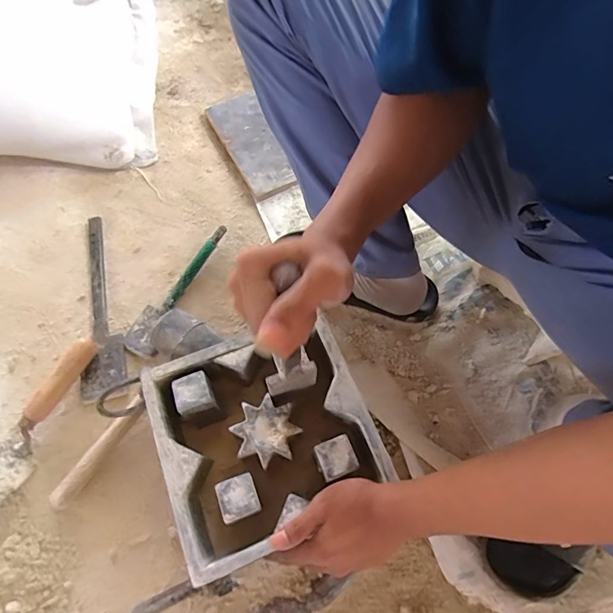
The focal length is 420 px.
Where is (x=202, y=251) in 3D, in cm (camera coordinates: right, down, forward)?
(-16.9, -8.9, 67.3)

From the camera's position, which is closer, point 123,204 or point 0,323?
point 0,323

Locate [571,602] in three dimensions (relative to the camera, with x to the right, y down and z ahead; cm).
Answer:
(31.7, 35.4, 49.8)

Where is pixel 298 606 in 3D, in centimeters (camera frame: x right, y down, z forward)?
(-1.0, 36.1, 50.1)

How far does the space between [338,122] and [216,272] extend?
1.012 feet

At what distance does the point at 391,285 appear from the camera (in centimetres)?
60.8

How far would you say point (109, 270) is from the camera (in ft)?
2.24

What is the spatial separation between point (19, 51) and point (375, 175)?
825 mm

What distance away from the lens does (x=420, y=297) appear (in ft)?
2.05

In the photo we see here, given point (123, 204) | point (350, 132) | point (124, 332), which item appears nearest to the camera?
point (350, 132)

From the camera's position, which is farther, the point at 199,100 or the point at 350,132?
the point at 199,100

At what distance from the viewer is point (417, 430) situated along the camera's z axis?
0.58 m

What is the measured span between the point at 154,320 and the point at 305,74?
1.313 ft

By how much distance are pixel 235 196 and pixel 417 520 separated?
598 millimetres

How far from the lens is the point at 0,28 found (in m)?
0.75

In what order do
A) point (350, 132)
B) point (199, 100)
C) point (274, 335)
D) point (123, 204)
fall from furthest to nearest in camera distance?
point (199, 100), point (123, 204), point (350, 132), point (274, 335)

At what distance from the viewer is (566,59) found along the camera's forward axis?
23.7 centimetres

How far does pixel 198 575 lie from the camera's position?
40.2cm

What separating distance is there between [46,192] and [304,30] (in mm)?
562

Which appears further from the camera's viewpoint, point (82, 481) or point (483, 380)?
point (483, 380)

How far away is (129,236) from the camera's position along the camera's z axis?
0.71m

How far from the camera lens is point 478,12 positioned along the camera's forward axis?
26.4 cm

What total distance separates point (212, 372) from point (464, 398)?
36.2 centimetres
